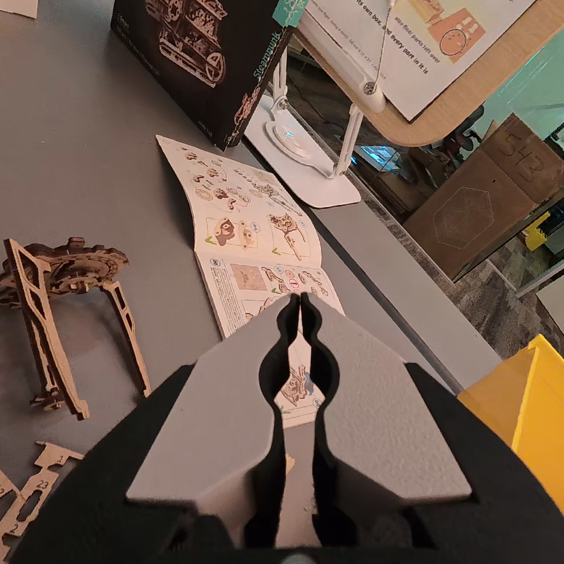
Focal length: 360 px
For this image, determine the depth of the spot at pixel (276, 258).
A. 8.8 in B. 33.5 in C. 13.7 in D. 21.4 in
C. 13.7 in
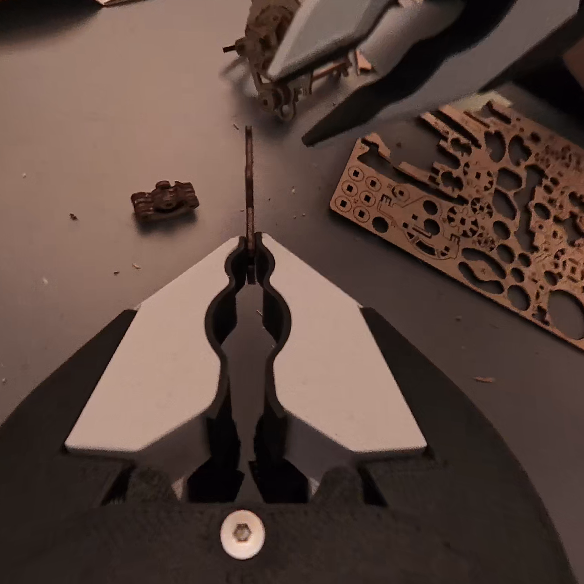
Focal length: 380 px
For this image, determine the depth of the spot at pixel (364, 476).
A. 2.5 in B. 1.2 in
A. 2.5 in
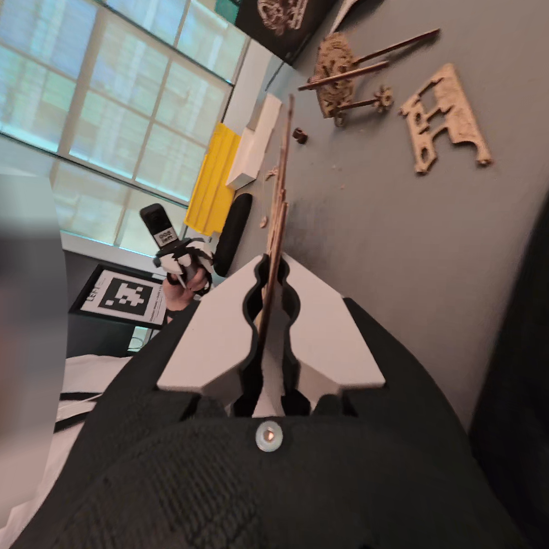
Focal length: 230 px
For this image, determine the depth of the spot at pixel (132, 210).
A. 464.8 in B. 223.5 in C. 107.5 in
C. 107.5 in
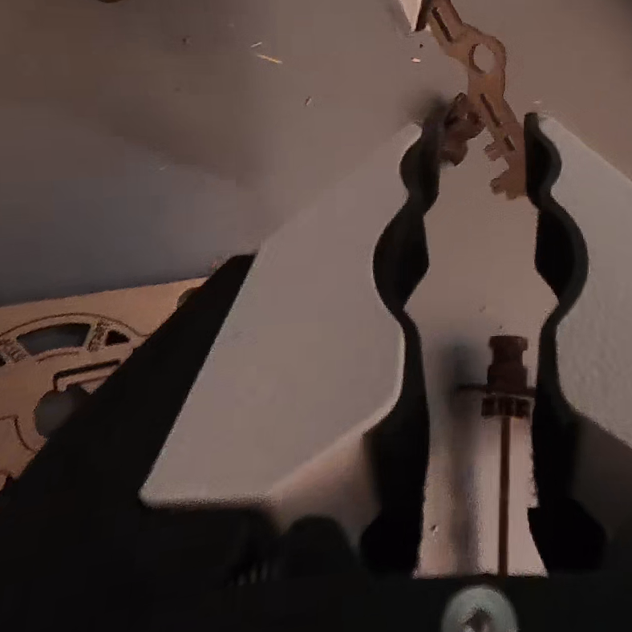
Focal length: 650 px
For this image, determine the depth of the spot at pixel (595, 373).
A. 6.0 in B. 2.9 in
B. 2.9 in
